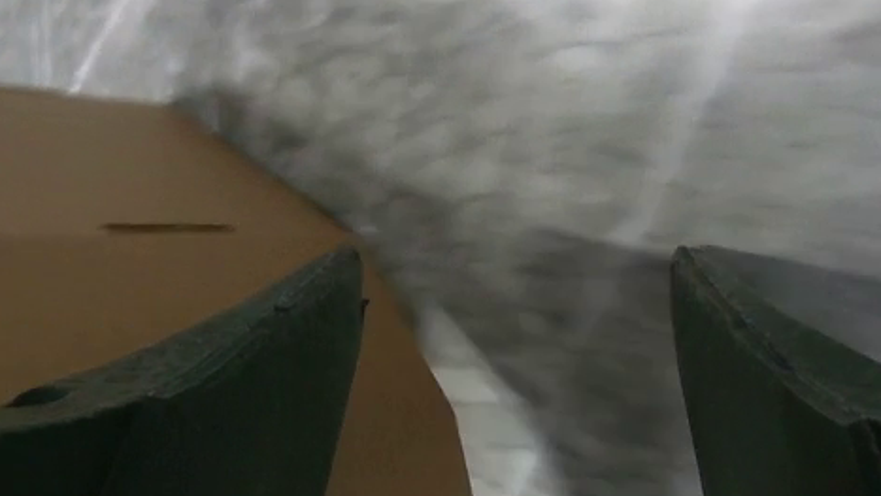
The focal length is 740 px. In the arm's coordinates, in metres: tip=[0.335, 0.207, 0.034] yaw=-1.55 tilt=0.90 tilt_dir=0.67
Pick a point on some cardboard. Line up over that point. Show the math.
Cardboard: pixel (93, 225)
Spot straight below the gripper: (579, 239)
Error right in the picture ≈ -0.081 m
Error up in the picture ≈ 0.006 m
Picture right, in the arm's axes = (cos(yaw), sin(yaw)) = (cos(-1.55), sin(-1.55)) = (0.021, -1.000)
Picture up, in the arm's axes = (-sin(yaw), cos(yaw)) = (1.000, 0.021)
Move = error right * picture right + error up * picture up = -0.081 * (0.021, -1.000) + 0.006 * (1.000, 0.021) = (0.004, 0.081) m
Goal = tip + move = (0.335, 0.207) + (0.004, 0.081) = (0.339, 0.288) m
Distance to move = sqrt(0.004^2 + 0.081^2) = 0.081 m
Lined up before moving (within 0.02 m)? 0.081 >= 0.02, so no
